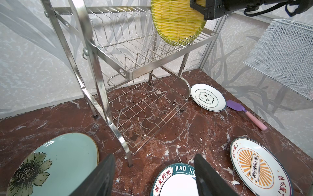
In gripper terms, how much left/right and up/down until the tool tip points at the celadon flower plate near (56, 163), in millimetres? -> Translate 292 mm left and 218 mm down.
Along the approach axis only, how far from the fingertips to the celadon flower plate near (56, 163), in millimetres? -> 150 mm more.
